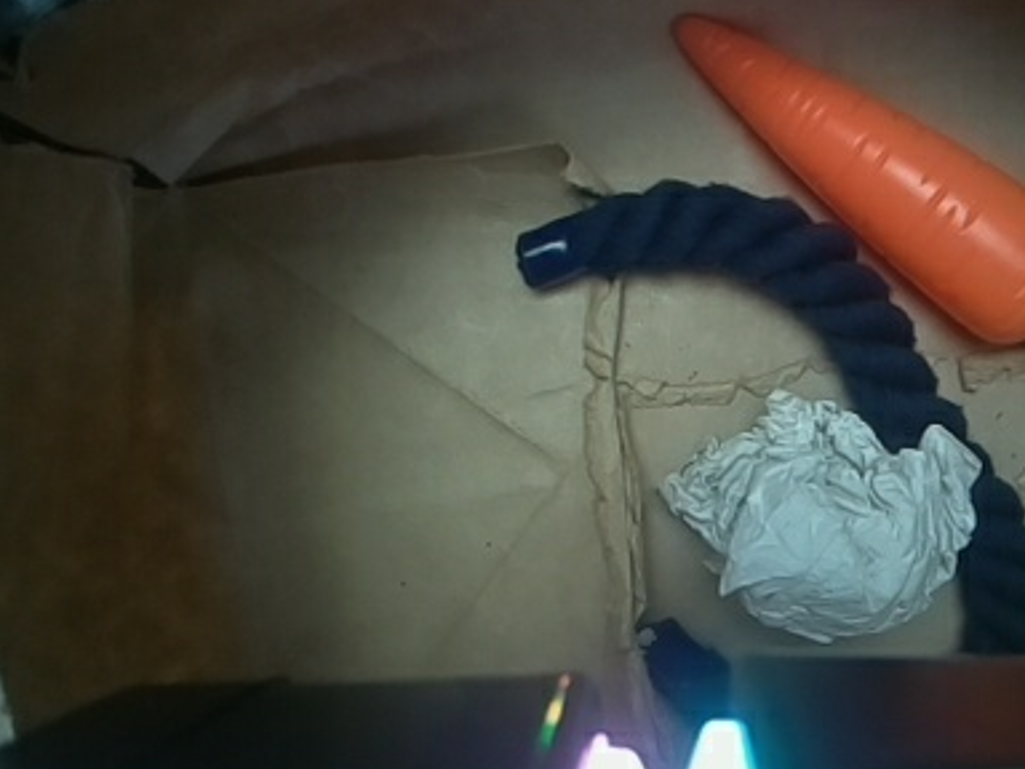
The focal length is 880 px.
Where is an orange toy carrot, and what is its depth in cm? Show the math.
Location: (975, 238)
Edges: (898, 269), (981, 158)
Size in the image = √((981 − 898)² + (269 − 158)²) = 139 px
Real size ≈ 2.7 cm
Depth = focal length × real size ÷ size in the image = 880 × 2.7 ÷ 139 = 17.1 cm
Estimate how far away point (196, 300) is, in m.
0.201
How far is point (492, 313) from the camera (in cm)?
20.0
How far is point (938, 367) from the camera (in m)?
0.196
